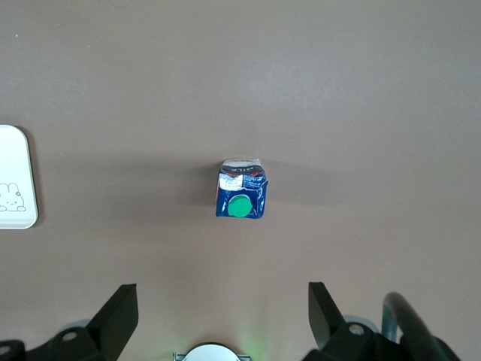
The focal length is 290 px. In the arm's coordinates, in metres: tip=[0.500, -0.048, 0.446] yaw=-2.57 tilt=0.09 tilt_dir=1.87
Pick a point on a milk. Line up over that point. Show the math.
Milk: pixel (240, 197)
Where the gripper would land: (237, 188)
Error right in the image ≈ 0.004 m
Error up in the image ≈ -0.014 m
Image right, in the arm's axes = (cos(yaw), sin(yaw)) = (cos(-2.57), sin(-2.57)) = (-0.841, -0.541)
Image up, in the arm's axes = (-sin(yaw), cos(yaw)) = (0.541, -0.841)
Move = error right · image right + error up · image up = 0.004 · (-0.841, -0.541) + (-0.014) · (0.541, -0.841) = (-0.011, 0.010) m
New position = tip + move = (0.500, -0.048) + (-0.011, 0.010) = (0.489, -0.038) m
Distance to move = √((-0.011)² + 0.010²) = 0.015 m
Already lined up (within 0.02 m)? 0.015 < 0.02, so yes
